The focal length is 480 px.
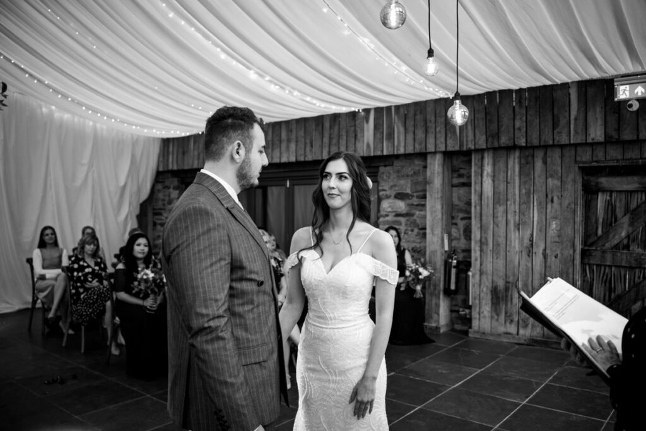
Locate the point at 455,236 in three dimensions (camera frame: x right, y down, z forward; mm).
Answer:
(1928, 302, 6945)

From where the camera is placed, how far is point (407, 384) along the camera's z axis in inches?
184

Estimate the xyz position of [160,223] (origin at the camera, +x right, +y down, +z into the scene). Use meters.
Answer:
(-3.52, 0.18, 10.38)

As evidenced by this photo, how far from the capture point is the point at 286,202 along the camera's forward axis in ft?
28.3

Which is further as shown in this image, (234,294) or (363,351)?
(363,351)

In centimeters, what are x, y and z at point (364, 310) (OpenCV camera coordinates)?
(21, 47, 239)

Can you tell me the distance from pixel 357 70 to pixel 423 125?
74.2 inches

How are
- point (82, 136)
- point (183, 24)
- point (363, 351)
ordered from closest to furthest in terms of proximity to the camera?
point (363, 351)
point (183, 24)
point (82, 136)

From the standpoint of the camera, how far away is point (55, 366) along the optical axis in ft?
16.9

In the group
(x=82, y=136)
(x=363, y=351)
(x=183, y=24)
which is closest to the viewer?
(x=363, y=351)

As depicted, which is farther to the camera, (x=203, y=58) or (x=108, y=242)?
(x=108, y=242)

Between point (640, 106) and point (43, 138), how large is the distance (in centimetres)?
892

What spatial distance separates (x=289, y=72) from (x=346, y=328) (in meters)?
3.76

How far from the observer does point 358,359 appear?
2.27 metres

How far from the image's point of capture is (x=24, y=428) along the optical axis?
362cm

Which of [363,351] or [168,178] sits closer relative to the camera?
[363,351]

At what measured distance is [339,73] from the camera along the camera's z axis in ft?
17.8

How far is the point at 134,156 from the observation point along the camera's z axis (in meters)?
9.81

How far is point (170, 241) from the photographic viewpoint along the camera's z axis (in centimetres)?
153

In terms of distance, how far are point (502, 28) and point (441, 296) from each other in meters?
3.90

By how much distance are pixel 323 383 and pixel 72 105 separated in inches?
274

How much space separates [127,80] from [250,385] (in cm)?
537

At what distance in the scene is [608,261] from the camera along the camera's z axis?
5.84m
